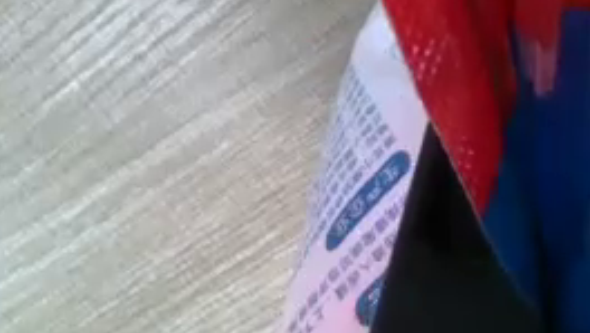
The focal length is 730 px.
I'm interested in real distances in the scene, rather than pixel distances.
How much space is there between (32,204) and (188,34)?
0.240ft

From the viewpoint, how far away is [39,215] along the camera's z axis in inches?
9.41

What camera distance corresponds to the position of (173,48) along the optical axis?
0.684 feet

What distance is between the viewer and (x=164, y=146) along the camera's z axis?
0.219m

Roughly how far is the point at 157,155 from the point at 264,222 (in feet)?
0.117

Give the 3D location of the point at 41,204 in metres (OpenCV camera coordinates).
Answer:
(-0.072, 0.010, 0.237)

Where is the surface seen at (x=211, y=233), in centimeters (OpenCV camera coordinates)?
(-2.3, 1.9, 22.3)

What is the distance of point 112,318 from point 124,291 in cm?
1.0

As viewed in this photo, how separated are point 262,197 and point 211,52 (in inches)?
1.69

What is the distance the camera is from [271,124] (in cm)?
20.7

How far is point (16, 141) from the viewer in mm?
233

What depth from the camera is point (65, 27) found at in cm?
21.6

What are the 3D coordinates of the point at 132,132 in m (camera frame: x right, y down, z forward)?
(-0.044, -0.010, 0.221)

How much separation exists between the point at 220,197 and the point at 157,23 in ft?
0.169

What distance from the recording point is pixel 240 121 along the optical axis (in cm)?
20.9

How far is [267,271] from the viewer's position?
222 mm

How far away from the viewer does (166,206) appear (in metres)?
0.225

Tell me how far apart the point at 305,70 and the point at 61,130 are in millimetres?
75
